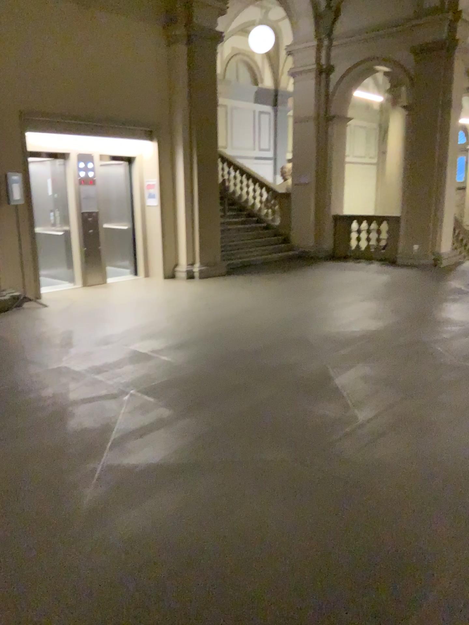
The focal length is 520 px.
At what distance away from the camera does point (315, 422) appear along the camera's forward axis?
11.7 ft

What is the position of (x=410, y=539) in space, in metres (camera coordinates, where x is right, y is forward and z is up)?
(0.80, 2.35, -1.05)

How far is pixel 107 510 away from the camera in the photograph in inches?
102

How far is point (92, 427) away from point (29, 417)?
0.52 meters

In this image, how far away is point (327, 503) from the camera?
8.68 feet

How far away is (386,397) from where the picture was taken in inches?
156

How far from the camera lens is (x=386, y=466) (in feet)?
9.78

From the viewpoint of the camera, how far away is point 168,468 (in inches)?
118

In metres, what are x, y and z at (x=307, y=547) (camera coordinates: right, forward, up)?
(0.33, 2.32, -1.07)

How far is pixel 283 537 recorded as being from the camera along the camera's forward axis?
2385mm

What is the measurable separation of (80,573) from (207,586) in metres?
0.53

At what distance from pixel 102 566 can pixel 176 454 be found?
1002mm

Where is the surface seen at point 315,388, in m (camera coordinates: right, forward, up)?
(0.65, 4.17, -0.66)

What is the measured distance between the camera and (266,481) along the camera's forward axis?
2.86m

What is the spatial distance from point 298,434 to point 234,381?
1.08 metres

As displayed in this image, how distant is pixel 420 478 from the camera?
2.85 meters
